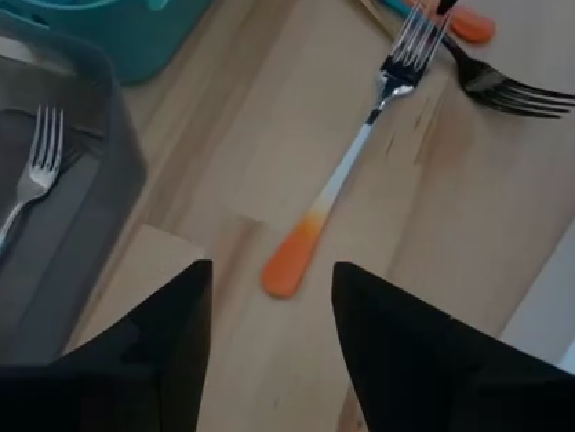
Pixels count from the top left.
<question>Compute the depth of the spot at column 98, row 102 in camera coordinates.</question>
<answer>about 0.239 m</answer>
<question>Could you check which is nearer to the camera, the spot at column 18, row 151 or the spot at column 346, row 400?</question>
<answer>the spot at column 346, row 400</answer>
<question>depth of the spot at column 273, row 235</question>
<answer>about 0.248 m</answer>
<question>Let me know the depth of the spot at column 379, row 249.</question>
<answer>about 0.248 m</answer>
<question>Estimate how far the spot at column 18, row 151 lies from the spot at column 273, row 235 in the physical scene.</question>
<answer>about 0.167 m</answer>
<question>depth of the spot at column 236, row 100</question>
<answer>about 0.277 m</answer>
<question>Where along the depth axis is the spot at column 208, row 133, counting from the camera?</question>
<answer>about 0.269 m</answer>
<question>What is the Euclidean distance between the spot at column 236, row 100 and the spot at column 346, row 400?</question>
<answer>about 0.182 m</answer>
